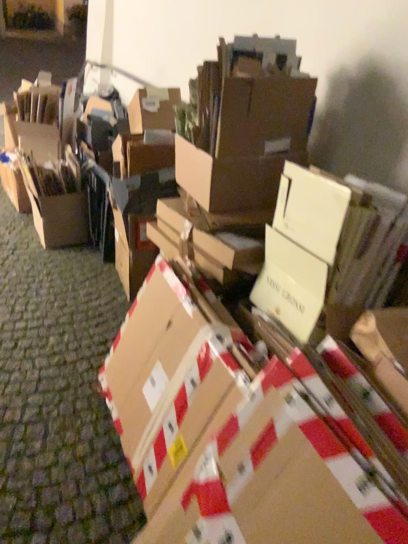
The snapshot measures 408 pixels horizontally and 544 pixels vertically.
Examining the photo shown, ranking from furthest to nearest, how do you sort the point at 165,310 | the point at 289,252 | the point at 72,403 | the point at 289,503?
1. the point at 72,403
2. the point at 165,310
3. the point at 289,252
4. the point at 289,503

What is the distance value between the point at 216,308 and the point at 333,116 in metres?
0.86

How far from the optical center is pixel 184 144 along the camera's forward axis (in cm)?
180

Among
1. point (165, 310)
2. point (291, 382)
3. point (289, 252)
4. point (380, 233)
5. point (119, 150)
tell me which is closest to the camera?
point (291, 382)

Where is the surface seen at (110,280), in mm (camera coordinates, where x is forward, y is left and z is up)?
(2633, 547, -85)

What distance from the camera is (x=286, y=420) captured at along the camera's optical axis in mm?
750

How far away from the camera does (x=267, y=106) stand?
4.81 feet

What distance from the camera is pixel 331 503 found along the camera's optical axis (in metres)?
0.64

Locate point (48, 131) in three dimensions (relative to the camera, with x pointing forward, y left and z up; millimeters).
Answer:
(3107, 1075, 936)

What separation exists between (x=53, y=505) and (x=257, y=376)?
905mm

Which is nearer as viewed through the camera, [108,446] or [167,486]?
[167,486]

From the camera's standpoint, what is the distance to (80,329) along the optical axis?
2.19 m

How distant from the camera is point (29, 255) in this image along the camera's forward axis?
9.41 ft

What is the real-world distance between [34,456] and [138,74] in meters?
3.26

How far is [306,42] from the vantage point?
1809 millimetres

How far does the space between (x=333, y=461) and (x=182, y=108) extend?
154cm

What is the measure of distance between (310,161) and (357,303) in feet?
2.35

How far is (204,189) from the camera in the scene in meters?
1.61

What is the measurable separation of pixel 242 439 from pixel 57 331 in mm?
1544

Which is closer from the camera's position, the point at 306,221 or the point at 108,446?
the point at 306,221

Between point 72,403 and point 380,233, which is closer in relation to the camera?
point 380,233

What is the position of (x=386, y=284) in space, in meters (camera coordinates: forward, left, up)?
(1.32, -0.54, -0.06)

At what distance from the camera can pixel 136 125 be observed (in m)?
2.72
